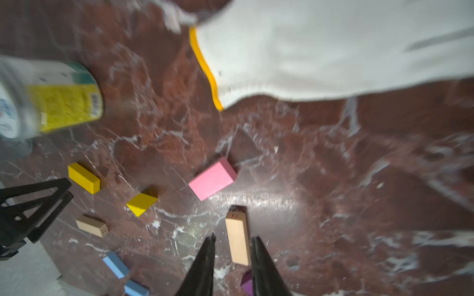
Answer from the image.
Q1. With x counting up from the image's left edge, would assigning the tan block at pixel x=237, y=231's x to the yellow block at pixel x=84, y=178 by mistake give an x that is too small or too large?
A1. Too large.

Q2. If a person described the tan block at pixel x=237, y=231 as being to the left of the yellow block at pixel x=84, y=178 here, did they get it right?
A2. No.

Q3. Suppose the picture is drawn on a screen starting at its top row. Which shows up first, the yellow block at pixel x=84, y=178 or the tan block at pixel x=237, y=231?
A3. The yellow block.

